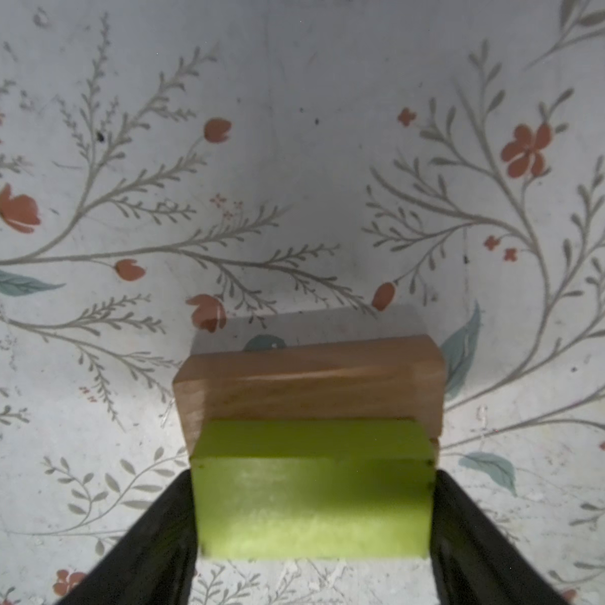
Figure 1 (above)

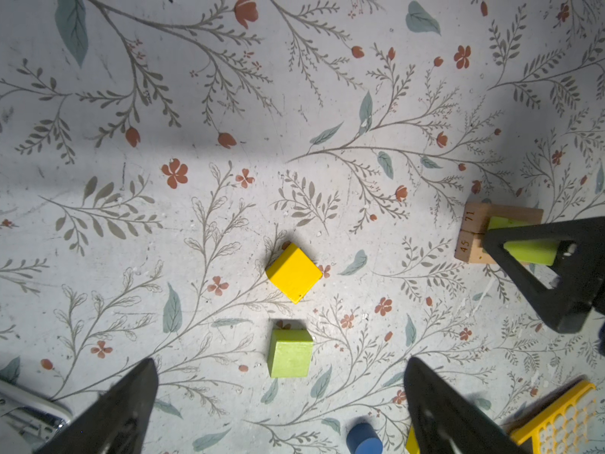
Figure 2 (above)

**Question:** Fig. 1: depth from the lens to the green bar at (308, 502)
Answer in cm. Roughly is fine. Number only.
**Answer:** 9

